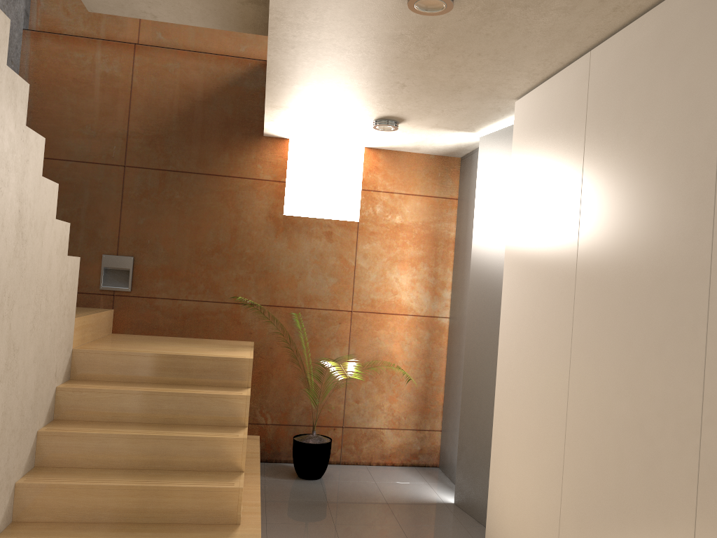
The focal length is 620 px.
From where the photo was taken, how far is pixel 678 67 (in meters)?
2.10

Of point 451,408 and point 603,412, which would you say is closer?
point 603,412

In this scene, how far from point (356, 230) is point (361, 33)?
233cm

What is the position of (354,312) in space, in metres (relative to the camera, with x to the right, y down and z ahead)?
(-0.03, 0.35, 4.93)

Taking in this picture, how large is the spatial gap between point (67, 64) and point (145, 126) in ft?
2.34

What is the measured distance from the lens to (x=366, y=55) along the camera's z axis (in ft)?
9.79

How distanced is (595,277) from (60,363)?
2.82 meters

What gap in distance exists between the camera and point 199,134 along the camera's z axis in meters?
4.76

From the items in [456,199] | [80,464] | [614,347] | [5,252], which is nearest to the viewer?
[614,347]

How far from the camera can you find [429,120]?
403 cm

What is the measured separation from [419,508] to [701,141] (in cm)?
295

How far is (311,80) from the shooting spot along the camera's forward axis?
3.41 m

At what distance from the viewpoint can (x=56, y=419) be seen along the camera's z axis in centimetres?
340

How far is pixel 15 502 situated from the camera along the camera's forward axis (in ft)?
9.49

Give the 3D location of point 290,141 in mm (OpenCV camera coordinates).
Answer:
(-547, -1019, 4976)

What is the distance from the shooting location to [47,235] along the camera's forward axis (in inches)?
121

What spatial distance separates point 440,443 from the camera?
5033 mm

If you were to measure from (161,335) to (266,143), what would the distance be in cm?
168

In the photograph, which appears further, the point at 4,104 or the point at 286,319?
the point at 286,319

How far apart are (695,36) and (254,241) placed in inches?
135

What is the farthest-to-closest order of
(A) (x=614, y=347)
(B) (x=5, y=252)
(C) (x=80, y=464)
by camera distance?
(C) (x=80, y=464) > (B) (x=5, y=252) > (A) (x=614, y=347)

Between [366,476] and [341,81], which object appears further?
[366,476]

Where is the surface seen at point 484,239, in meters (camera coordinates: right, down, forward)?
(0.83, -0.19, 4.10)
